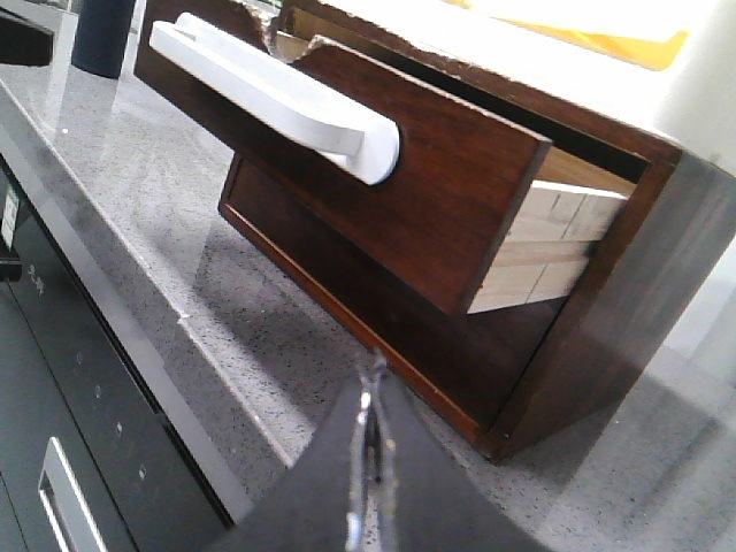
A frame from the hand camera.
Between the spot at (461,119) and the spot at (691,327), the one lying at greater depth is the spot at (691,327).
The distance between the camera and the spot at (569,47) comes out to 32 centimetres.
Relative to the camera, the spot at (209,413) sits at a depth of 32 centimetres.
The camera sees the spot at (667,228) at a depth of 32 centimetres.
